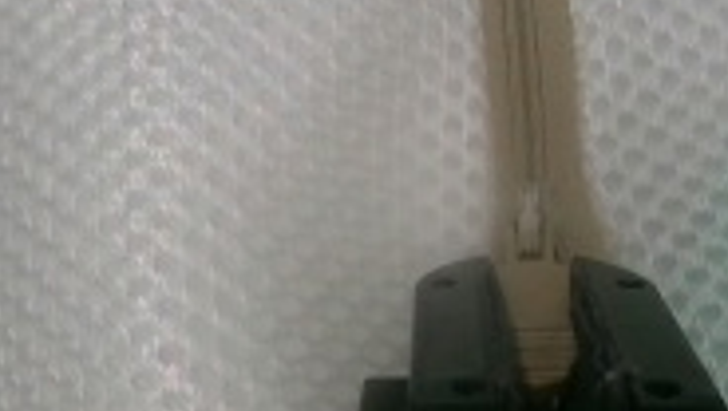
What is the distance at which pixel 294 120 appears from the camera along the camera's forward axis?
130mm

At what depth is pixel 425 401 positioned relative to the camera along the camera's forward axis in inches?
2.88

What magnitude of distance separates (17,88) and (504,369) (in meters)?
0.087

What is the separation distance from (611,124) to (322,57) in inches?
1.76

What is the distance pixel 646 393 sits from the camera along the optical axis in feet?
0.233

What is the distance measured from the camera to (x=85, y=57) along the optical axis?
5.18 inches

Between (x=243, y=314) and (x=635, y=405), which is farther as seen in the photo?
(x=243, y=314)

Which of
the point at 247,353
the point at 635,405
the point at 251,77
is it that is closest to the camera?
the point at 635,405

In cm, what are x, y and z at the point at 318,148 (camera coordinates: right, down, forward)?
(-0.6, -0.8, 12.9)

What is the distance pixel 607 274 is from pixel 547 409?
16mm

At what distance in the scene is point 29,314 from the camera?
4.86 inches

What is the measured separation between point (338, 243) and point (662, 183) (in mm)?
46

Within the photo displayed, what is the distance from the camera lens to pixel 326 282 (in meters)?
0.109

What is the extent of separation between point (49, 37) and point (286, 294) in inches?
2.22

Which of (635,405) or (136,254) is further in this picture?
(136,254)

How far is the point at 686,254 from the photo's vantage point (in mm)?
116

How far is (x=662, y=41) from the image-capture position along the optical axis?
0.131m

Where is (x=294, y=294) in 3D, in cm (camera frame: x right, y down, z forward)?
(-0.8, 1.1, 10.8)

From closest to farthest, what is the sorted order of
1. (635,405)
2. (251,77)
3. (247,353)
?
(635,405)
(247,353)
(251,77)

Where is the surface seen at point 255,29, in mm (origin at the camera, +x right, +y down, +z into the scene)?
(-16, -26, 133)

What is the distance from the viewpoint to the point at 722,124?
12.7cm

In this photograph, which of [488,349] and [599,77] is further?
[599,77]

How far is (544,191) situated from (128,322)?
6.0 centimetres
